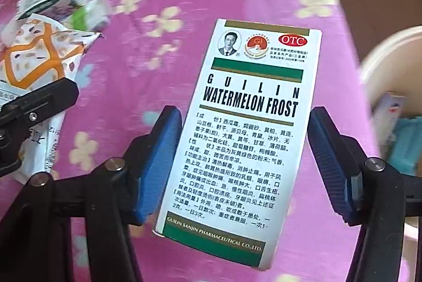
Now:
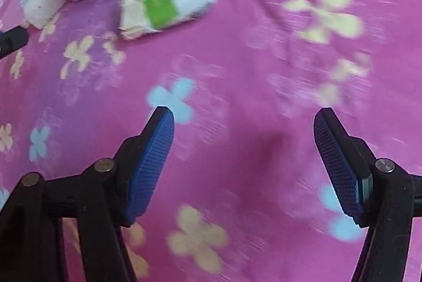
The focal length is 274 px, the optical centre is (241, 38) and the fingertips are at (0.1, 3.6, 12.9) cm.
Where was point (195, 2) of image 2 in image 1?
[96, 21]
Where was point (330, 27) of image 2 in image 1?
[164, 27]
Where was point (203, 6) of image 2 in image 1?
[100, 23]
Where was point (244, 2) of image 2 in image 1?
[124, 20]
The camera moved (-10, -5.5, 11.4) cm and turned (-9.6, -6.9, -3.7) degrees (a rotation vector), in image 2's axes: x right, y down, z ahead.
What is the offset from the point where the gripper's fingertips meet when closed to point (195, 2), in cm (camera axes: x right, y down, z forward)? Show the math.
In image 1: (96, 21)
Lens distortion: too large to triangulate
Depth ≈ 18.2 cm
Right of the camera = (x − centre x) × depth ÷ focal length = (195 − 241) × 18.2 ÷ 274 = -3.1 cm
Down from the camera = (y − centre y) × depth ÷ focal length = (2 − 38) × 18.2 ÷ 274 = -2.4 cm
Offset = (right, down, depth) − fingertips = (-3.1, -2.4, 18.2) − (0.1, 3.6, 12.9) = (-3.2, -6.0, 5.3) cm
Between the fingers? no
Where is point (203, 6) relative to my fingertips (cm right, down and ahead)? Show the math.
In image 1: (100, 23)
Lens distortion: too large to triangulate
Depth ≈ 18.4 cm
Right of the camera = (x − centre x) × depth ÷ focal length = (203 − 241) × 18.4 ÷ 274 = -2.6 cm
Down from the camera = (y − centre y) × depth ÷ focal length = (6 − 38) × 18.4 ÷ 274 = -2.1 cm
Offset = (right, down, depth) − fingertips = (-2.6, -2.1, 18.4) − (0.1, 3.6, 12.9) = (-2.7, -5.7, 5.5) cm
Between the fingers? no
